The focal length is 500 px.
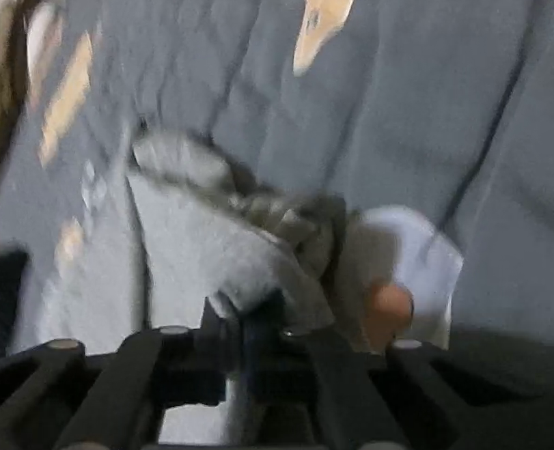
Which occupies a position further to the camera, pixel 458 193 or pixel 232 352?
pixel 458 193

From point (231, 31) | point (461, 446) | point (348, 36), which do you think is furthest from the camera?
point (231, 31)

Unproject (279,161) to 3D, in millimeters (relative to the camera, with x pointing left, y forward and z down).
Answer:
(-1, 220, -28)

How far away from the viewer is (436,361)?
0.086 m

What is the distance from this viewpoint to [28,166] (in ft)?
2.885

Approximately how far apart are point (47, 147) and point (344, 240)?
721 mm

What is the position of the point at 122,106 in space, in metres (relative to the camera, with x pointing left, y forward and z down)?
(0.141, 0.443, -0.108)

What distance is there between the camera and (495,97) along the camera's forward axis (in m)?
0.133

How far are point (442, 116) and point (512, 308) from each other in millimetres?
64

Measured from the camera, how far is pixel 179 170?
10.02 inches

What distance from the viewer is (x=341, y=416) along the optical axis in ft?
0.224

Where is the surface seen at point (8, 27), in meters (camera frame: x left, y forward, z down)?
(0.767, 1.236, -0.561)

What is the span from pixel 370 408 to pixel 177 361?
0.129 feet

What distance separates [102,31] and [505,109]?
2.197 ft

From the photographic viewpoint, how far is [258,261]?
0.146 m

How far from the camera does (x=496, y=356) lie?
116 mm

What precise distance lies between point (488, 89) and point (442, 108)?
0.017 metres

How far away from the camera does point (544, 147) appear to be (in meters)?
0.118

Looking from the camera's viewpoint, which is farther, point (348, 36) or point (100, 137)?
point (100, 137)

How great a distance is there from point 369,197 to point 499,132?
0.052 meters

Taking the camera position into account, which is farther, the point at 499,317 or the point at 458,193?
the point at 458,193

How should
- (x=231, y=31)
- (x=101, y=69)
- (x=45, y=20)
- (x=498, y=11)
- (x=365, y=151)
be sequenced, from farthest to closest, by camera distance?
(x=45, y=20), (x=101, y=69), (x=231, y=31), (x=365, y=151), (x=498, y=11)

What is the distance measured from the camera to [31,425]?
61mm
